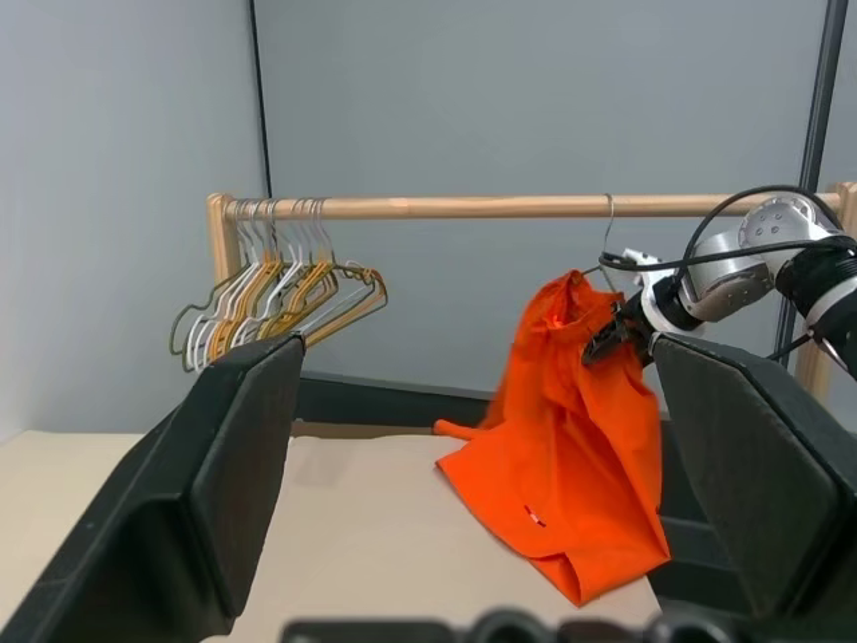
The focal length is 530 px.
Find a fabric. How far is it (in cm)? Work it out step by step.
Pixel: (557, 472)
Opposite edges: (503, 540), (642, 380)
Apparent size = √((642 - 503)² + (540 - 380)²) = 212 px
Actual size ≈ 20.6 cm
Depth = focal length · actual size / apparent size = 530 · 20.6 / 212 = 51.5 cm
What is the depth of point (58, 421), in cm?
76.5
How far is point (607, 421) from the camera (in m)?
0.507
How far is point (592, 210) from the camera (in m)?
0.634
